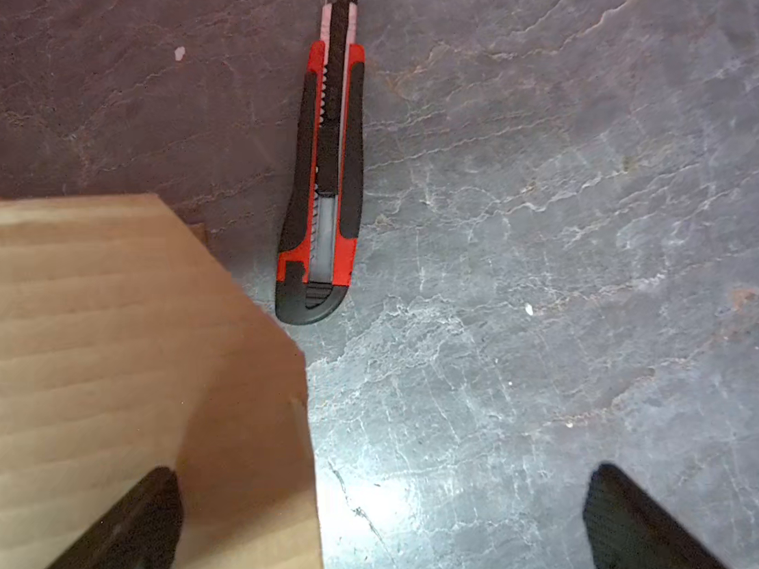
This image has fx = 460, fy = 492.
1. Does dragging the box near (126, 362) rightward take it away from the middle of the image?
No
2. Of left or right, which half of the picture contains the part of the box near (126, 362)?
Left
